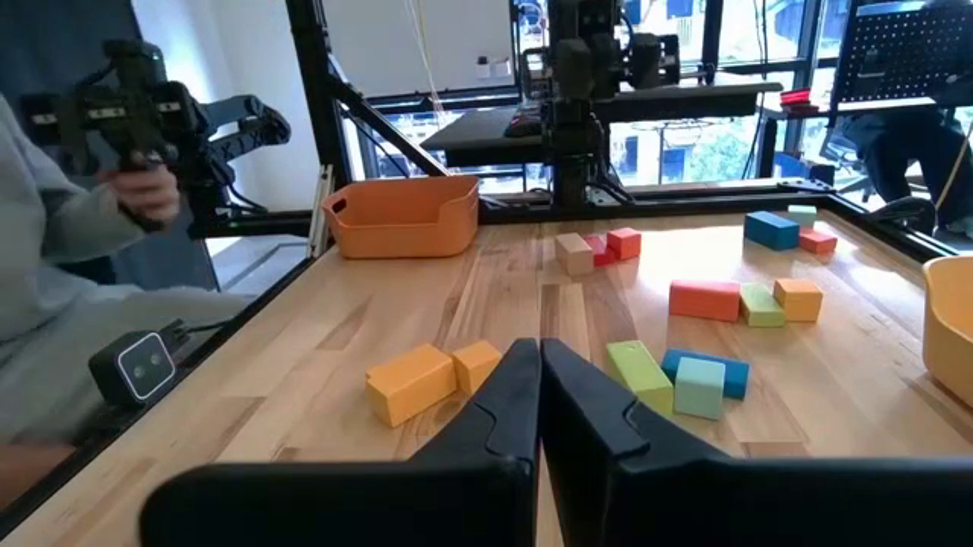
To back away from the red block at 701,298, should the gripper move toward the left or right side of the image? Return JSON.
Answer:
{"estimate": "left"}
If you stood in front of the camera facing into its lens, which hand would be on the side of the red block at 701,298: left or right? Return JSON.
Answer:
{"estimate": "left"}
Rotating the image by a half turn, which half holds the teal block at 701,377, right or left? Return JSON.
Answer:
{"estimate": "left"}
